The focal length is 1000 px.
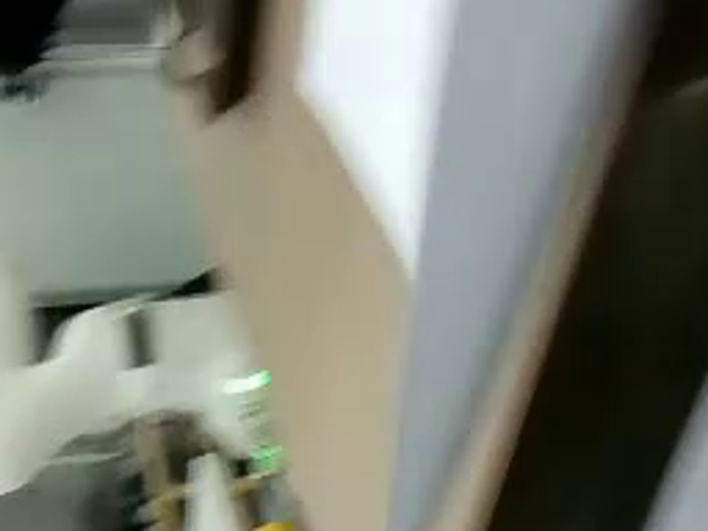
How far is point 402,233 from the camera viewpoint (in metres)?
0.427

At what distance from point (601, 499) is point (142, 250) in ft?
16.570

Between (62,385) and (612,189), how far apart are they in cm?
79.3

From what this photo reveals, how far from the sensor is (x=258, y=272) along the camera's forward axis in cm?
66.9

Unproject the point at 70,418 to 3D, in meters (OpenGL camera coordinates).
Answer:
(-0.277, -0.147, -0.941)

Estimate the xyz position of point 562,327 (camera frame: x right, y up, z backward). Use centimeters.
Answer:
(5.4, -1.6, -25.3)

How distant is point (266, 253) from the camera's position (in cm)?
64.6

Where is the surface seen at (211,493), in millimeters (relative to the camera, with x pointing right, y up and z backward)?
(-203, -321, -1385)

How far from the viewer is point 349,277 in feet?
1.631

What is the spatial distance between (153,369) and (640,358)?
77.1 cm

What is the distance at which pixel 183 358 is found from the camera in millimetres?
976

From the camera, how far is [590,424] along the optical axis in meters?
0.264

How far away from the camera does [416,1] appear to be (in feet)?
1.333

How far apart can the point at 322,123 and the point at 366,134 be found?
0.064 metres

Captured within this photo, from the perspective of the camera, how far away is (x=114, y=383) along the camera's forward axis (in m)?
0.958

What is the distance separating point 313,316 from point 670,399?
12.76 inches

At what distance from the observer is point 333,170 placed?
0.516 m
